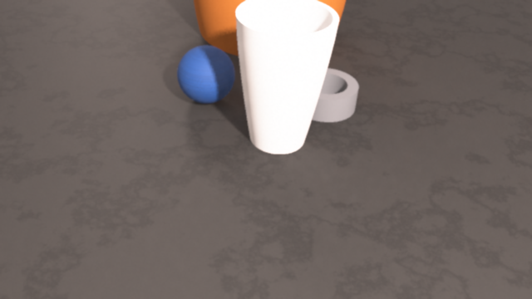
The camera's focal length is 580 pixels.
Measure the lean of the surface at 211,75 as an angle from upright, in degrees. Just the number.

27

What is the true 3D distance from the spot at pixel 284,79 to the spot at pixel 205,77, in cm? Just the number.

8

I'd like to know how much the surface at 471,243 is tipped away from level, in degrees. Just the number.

0

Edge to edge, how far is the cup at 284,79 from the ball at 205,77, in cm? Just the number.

3

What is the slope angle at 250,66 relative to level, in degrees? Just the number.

83

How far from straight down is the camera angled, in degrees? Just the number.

54

